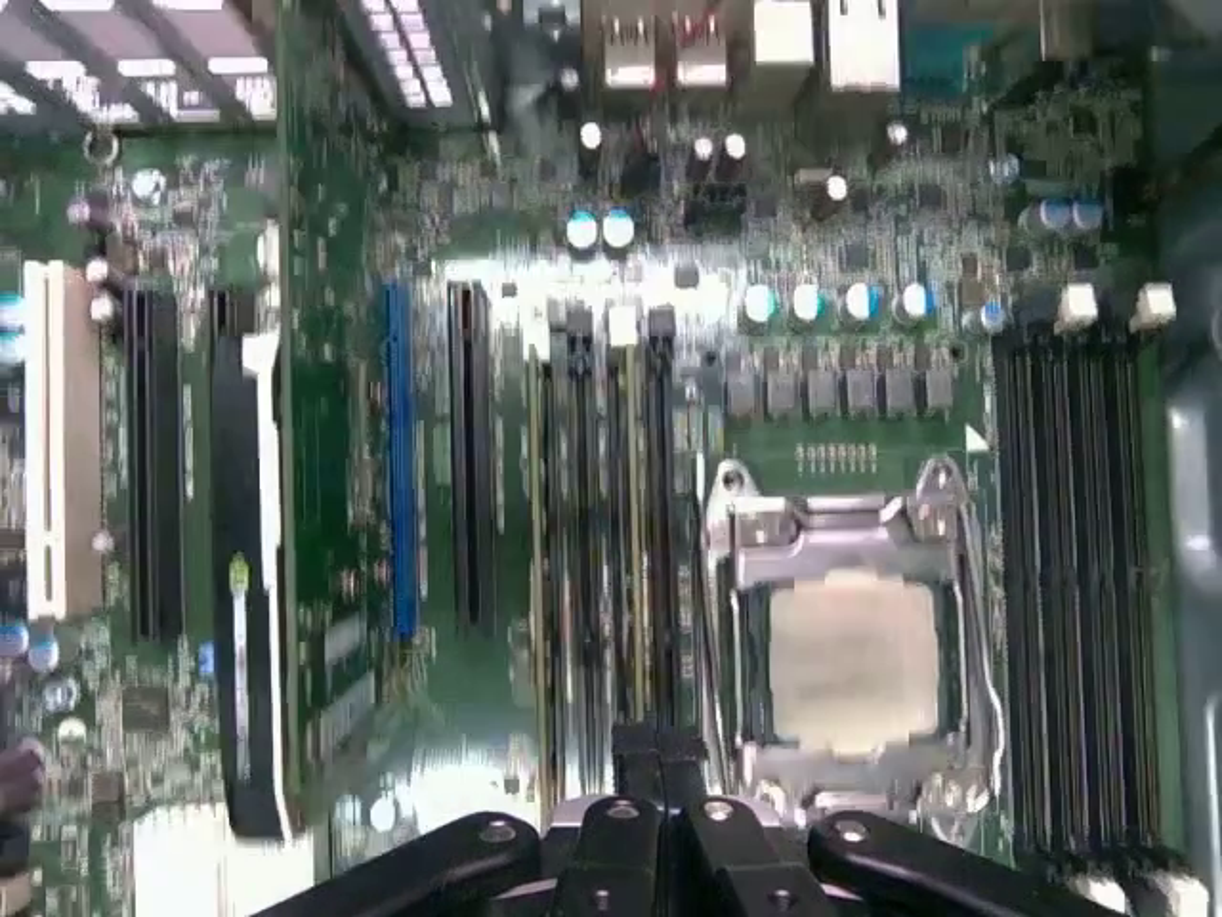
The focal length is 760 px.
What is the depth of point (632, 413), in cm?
19.8
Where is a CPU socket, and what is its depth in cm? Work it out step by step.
Location: (850, 698)
Endpoints: (717, 649), (988, 644)
Apparent span = √((988 - 717)² + (649 - 644)²) = 271 px
Actual span ≈ 7.2 cm
Distance from the camera = focal length · actual span / apparent span = 760 · 7.2 / 271 = 20.2 cm
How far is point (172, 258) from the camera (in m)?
0.198
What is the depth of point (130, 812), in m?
0.193
